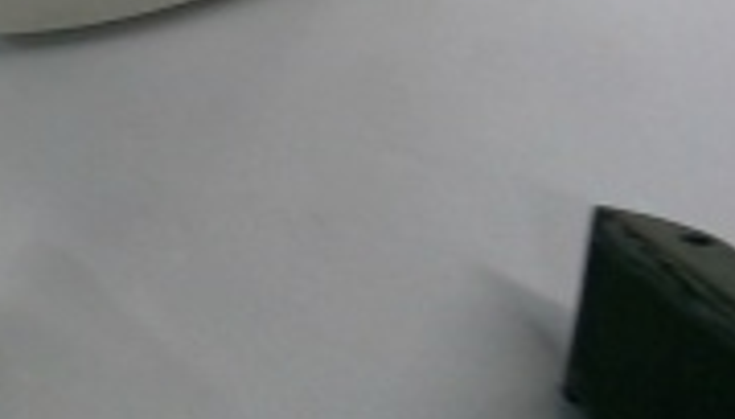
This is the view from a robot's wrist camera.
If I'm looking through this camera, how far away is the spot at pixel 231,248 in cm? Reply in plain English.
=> The spot at pixel 231,248 sits 11.3 centimetres from the camera.
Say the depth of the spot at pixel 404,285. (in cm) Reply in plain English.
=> The scene depth at the spot at pixel 404,285 is 11.5 centimetres.
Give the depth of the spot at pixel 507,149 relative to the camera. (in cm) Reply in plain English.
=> The depth of the spot at pixel 507,149 is 12.7 centimetres.
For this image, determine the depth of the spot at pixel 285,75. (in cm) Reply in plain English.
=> Seen from the camera, the spot at pixel 285,75 lies at a depth of 12.6 centimetres.
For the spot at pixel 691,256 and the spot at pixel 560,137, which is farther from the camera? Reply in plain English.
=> Of the spot at pixel 691,256 and the spot at pixel 560,137, the one farther from the camera is the spot at pixel 560,137.
